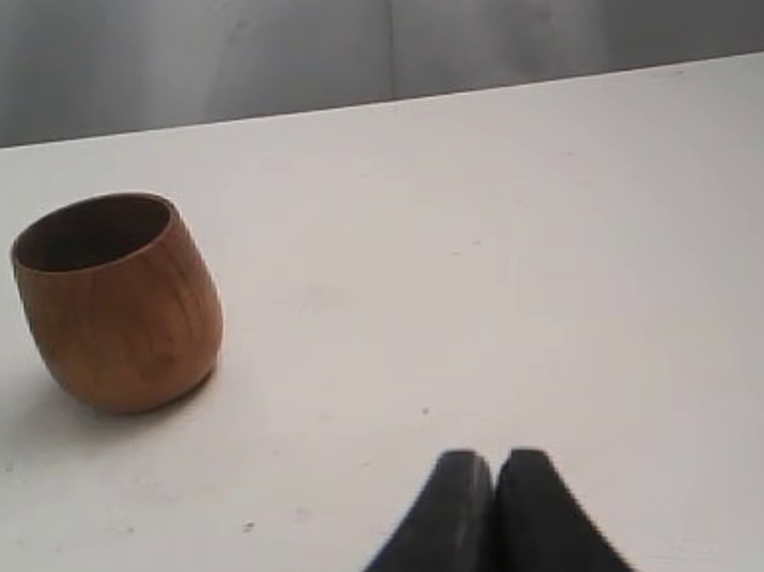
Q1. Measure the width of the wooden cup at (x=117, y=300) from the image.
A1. 74 millimeters

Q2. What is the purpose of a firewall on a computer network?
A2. A firewall monitors network traffic and blocks connections that its rules do not permit.

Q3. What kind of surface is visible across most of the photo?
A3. A flat white surface with small specks.

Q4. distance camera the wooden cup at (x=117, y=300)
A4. 389 millimeters

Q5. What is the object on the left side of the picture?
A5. A brown wooden cup.

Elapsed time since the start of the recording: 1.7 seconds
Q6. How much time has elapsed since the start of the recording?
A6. The elapsed time is 1.7 seconds.

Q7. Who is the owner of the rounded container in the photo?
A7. The photo cannot show that.

